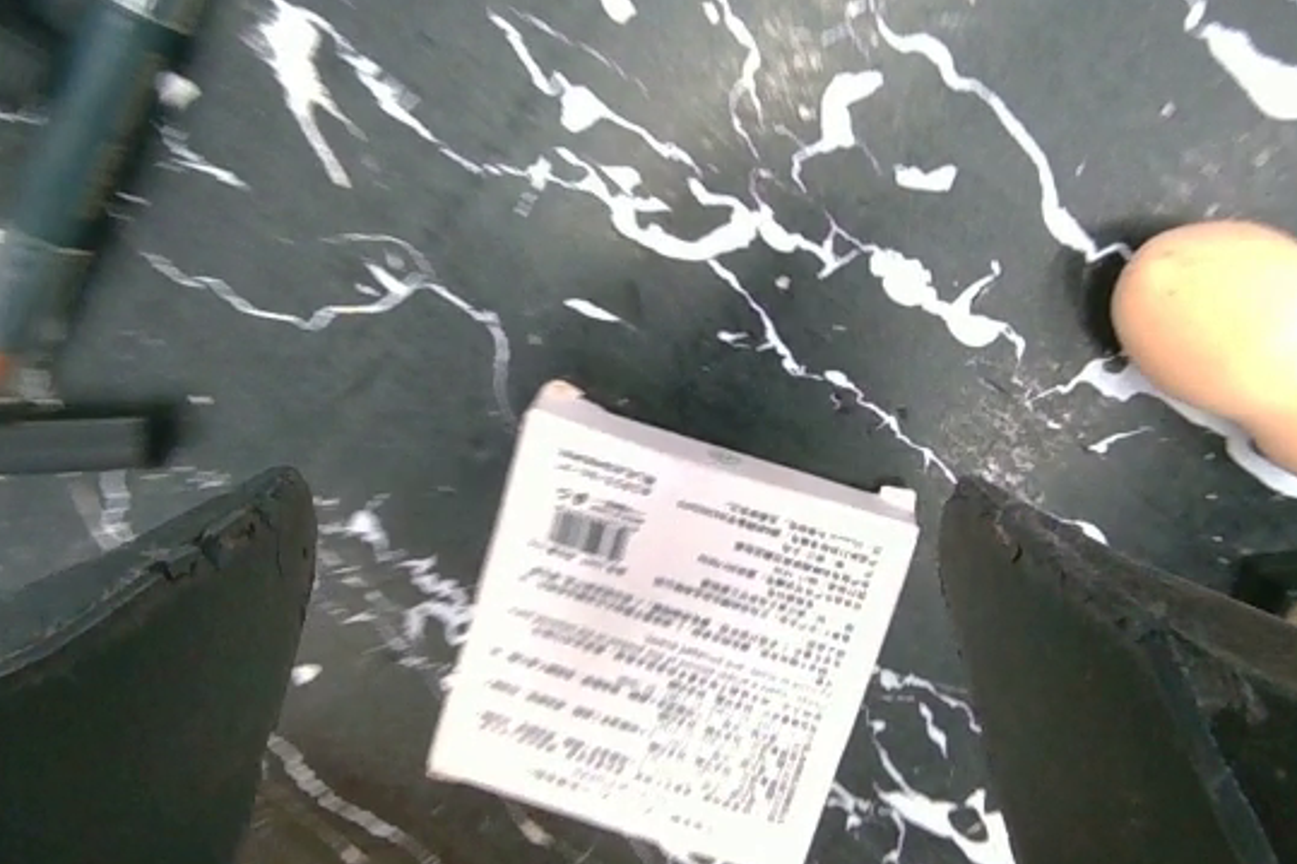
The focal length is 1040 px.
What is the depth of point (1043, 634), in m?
0.11
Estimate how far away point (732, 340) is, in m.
0.21
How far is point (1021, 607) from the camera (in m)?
0.12
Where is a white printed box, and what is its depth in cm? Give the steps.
Location: (691, 571)
Edge pixels: (483, 572), (863, 697)
Size in pixels = √((863 − 483)² + (697 − 572)²) = 400 px
Real size ≈ 7.7 cm
Depth = focal length × real size / size in pixels = 1040 × 7.7 / 400 = 20.0 cm
